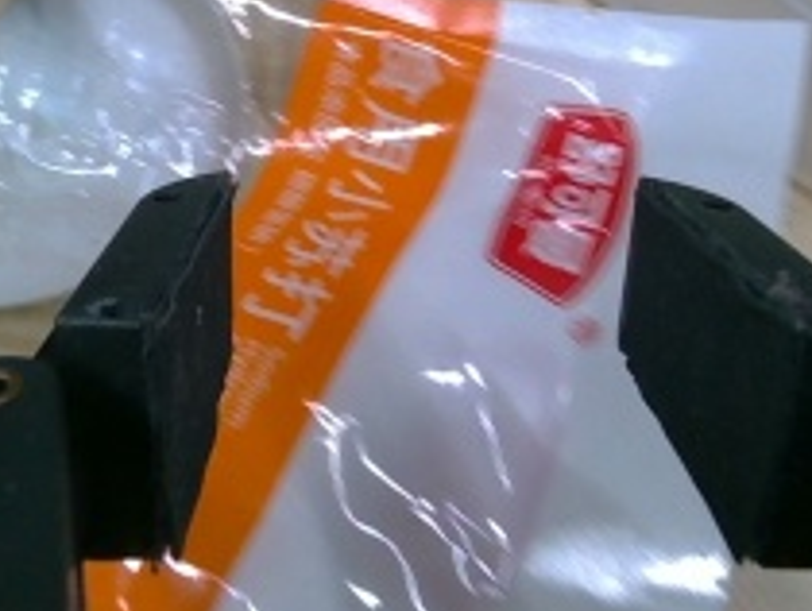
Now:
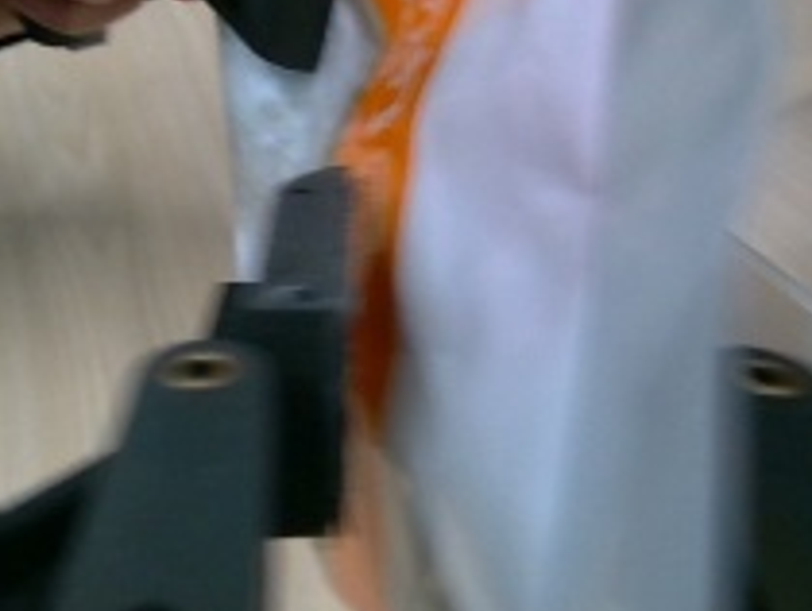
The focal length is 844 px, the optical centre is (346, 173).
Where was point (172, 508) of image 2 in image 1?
on the gripper
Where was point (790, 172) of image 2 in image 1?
out of view
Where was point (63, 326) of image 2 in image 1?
out of view
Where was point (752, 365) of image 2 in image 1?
on the gripper
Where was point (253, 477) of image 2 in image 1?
on the gripper
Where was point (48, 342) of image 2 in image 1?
out of view
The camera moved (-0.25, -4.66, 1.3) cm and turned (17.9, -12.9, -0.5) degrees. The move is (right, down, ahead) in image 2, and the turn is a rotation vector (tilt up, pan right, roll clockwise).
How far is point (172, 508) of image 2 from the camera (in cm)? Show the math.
In image 1: it moves with the camera, so can't triangulate
Depth by eye ≈ 5.6 cm
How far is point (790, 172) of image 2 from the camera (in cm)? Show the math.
In image 1: out of view, so can't triangulate
Depth by eye ≈ 28.5 cm
